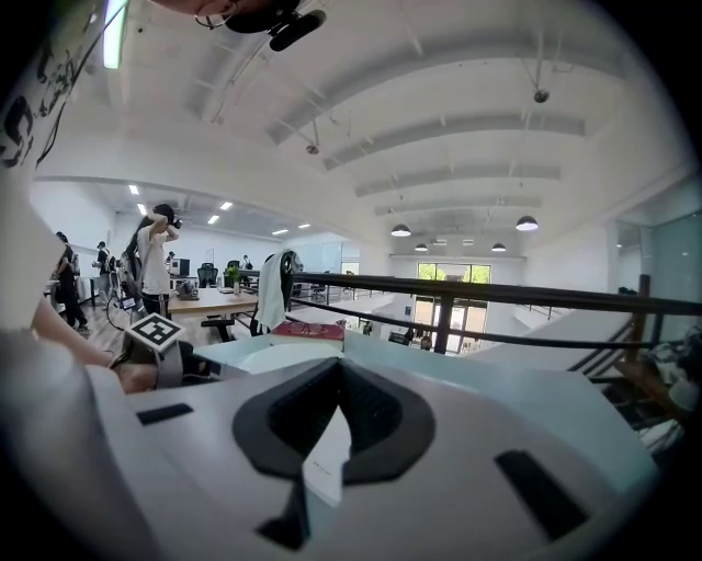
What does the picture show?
A fisheye view from a gripper in a bright white office with a curved-beam ceiling, desks, a few people and a dark railing.

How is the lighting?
Bright and even overall

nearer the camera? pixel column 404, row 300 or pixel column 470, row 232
pixel column 470, row 232

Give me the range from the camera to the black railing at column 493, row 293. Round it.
0.6m

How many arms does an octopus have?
Eight

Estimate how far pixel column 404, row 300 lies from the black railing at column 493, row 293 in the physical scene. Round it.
7.9m

